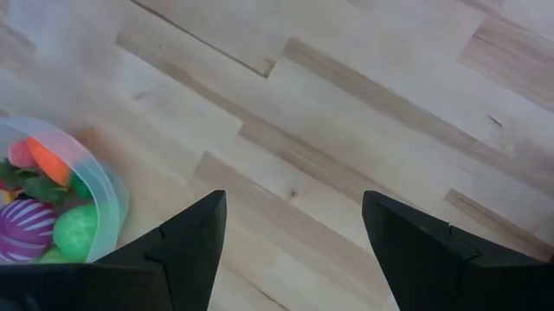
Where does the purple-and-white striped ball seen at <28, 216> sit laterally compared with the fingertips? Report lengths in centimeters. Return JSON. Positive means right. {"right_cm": -24.1}
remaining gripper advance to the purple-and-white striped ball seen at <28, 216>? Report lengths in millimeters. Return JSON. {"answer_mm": 126}
